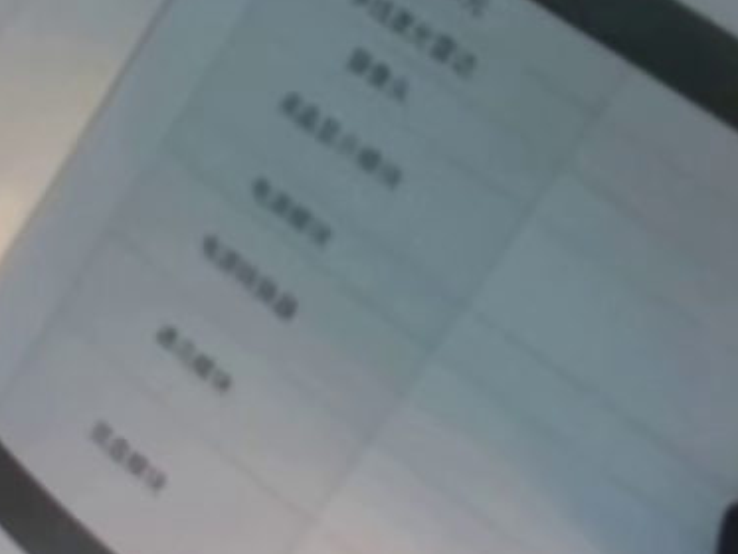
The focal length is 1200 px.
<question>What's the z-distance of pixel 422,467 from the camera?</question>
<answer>Approx. 0.138 m</answer>
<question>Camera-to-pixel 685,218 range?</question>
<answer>Approx. 0.132 m</answer>
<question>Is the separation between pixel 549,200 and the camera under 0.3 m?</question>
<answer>Yes</answer>
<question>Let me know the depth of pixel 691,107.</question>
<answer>Approx. 0.132 m</answer>
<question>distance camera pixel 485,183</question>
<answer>Approx. 0.136 m</answer>
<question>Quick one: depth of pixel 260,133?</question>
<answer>Approx. 0.143 m</answer>
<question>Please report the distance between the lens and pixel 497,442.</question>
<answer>Approx. 0.136 m</answer>
